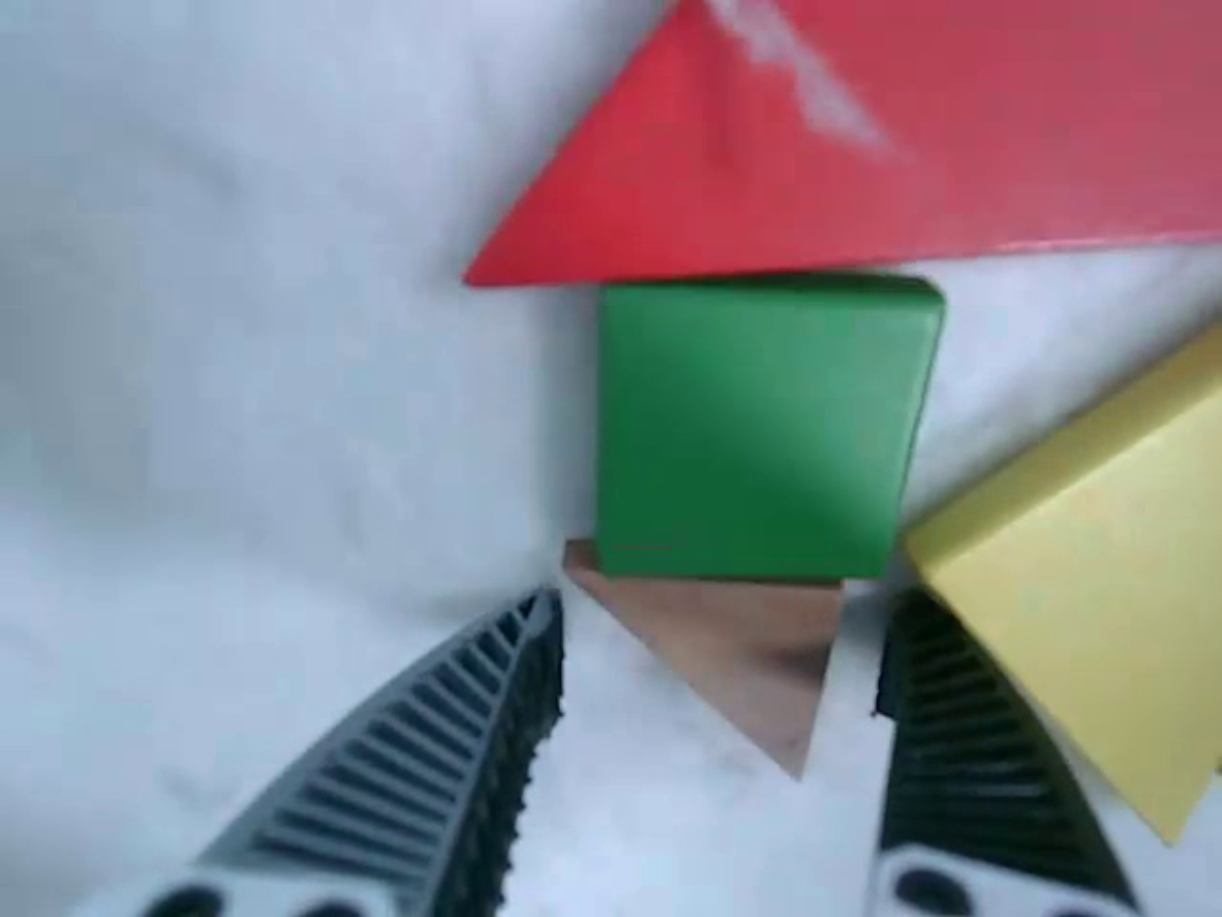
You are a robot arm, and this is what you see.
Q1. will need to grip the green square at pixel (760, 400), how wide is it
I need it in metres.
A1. 0.036 m

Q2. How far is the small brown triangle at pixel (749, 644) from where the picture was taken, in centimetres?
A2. 11.7 cm

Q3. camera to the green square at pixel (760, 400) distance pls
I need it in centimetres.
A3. 9.8 cm

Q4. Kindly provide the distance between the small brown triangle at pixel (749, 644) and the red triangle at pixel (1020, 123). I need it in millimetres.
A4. 69 mm

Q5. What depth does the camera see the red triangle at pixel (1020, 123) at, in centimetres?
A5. 8.4 cm

